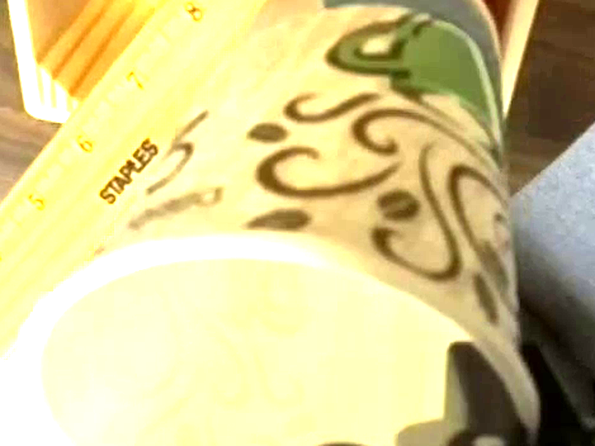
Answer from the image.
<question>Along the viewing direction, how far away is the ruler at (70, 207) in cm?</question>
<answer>26.3</answer>
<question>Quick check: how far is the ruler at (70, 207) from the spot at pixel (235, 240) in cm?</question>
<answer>13.2</answer>
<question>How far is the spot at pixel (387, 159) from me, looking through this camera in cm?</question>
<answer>15.9</answer>
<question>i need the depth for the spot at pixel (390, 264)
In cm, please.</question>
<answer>13.9</answer>
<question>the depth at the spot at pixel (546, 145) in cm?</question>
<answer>30.2</answer>
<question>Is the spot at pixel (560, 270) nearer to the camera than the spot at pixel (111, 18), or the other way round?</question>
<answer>spot at pixel (111, 18)</answer>
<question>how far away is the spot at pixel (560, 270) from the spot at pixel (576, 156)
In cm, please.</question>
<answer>18.7</answer>
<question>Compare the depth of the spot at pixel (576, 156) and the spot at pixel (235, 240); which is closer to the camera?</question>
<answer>spot at pixel (235, 240)</answer>
